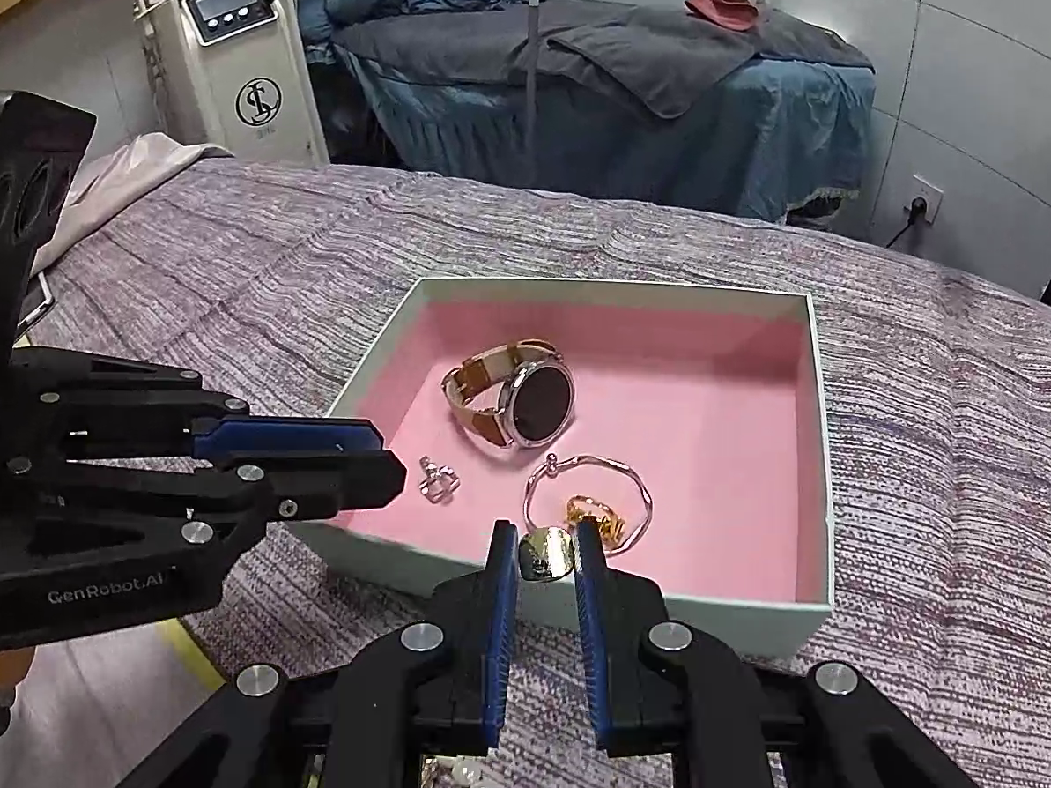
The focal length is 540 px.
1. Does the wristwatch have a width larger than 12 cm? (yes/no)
No
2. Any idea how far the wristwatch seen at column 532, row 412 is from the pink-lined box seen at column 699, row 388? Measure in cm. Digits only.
8.4
